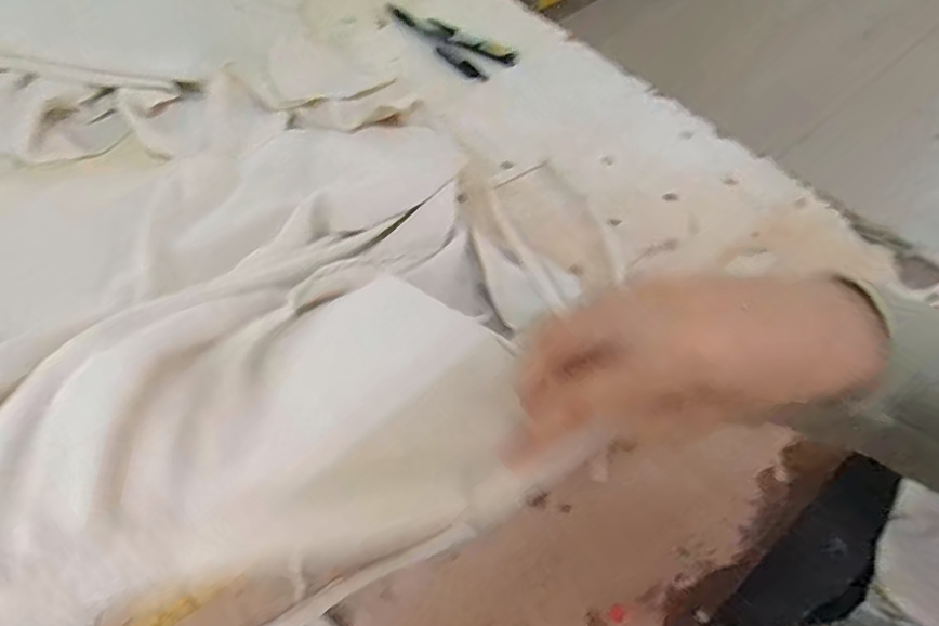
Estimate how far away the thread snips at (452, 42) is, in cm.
59.0
